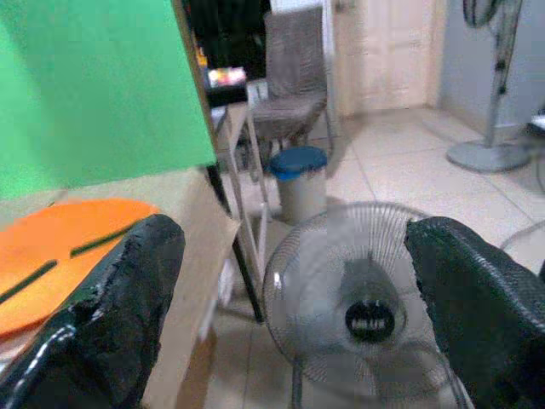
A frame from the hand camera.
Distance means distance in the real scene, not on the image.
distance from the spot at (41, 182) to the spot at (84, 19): 29 cm
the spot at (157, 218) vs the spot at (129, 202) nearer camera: the spot at (157, 218)
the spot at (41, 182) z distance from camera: 60 cm
